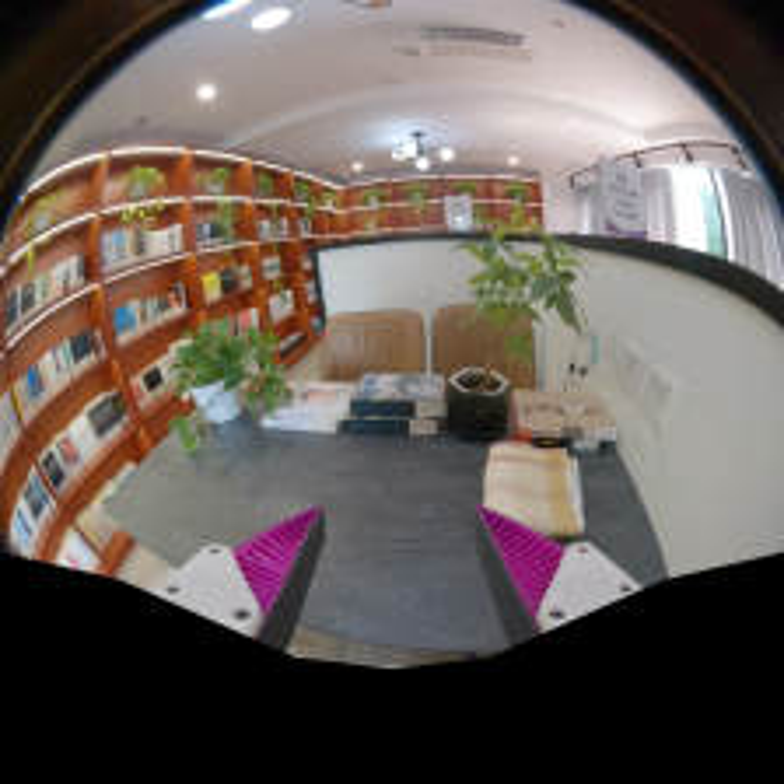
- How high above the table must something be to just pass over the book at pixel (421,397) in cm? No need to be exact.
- Its top is 8 cm up.
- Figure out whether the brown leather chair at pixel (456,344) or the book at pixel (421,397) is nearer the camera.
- The closer one is the book.
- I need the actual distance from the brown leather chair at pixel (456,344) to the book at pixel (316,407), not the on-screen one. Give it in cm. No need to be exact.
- I get 65 cm.
